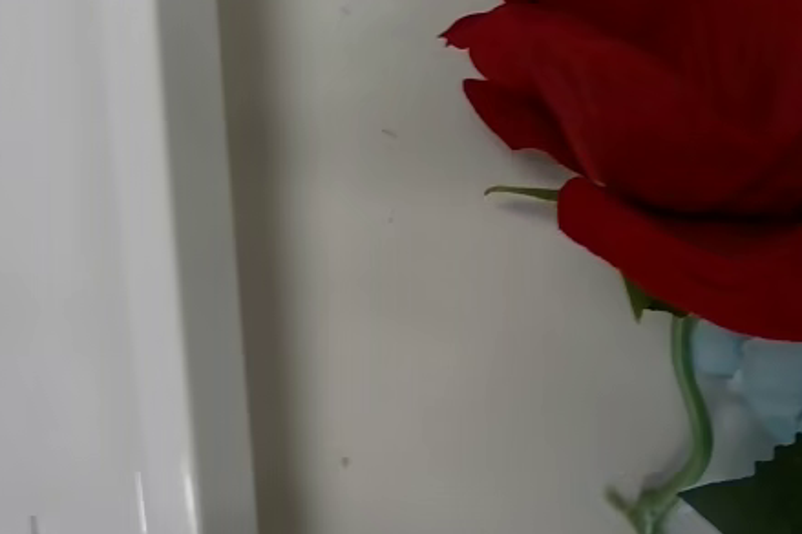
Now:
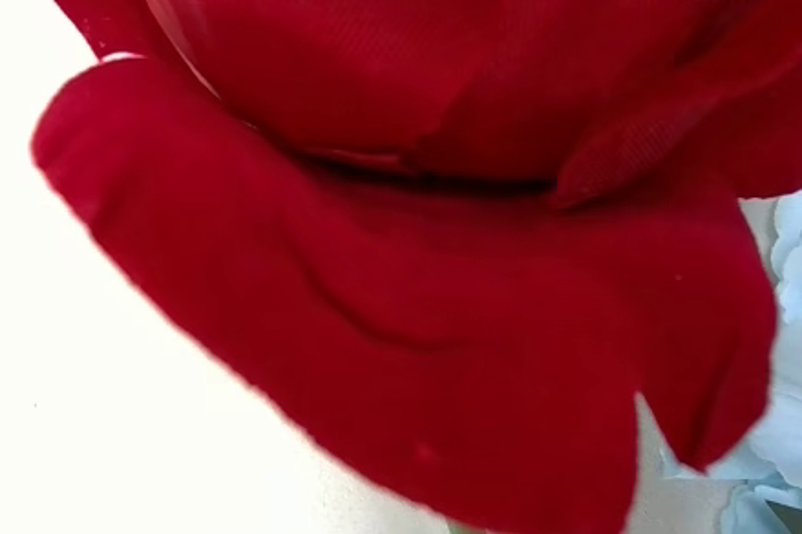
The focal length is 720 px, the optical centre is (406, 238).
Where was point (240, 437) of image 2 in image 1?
[549, 360]
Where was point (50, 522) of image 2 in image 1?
[423, 413]
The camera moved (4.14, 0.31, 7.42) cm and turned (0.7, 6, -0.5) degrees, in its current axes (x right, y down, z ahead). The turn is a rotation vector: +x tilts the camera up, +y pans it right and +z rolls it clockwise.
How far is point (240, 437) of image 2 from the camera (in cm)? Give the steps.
In image 1: (549, 360)
Lens distortion: small
Without the rotation = (549, 360) rotated by (-0.7, -6, 0.5) degrees = (471, 368)
Shift in x = 471 − 240 = 231 px
Pixels from centre = 471 − 406 = 65 px
Depth = (focal length × move right − pixels from centre × move ahead) ÷ shift = (720 × 4.14 − 65 × 7.42) ÷ 231 = (2980.8 − 482.3) ÷ 231 = 2498.5 ÷ 231 = 10.8 cm
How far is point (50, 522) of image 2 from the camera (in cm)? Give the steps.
In image 1: (423, 413)
Lens distortion: small
Without the rotation = (423, 413) rotated by (-0.7, -6, 0.5) degrees = (346, 423)
Shift in x = 346 − 50 = 296 px
Pixels from centre = 346 − 406 = -60 px
Depth = (focal length × move right − pixels from centre × move ahead) ÷ shift = (720 × 4.14 − (-60) × 7.42) ÷ 296 = (2980.8 − (-445.2)) ÷ 296 = 3426 ÷ 296 = 11.6 cm
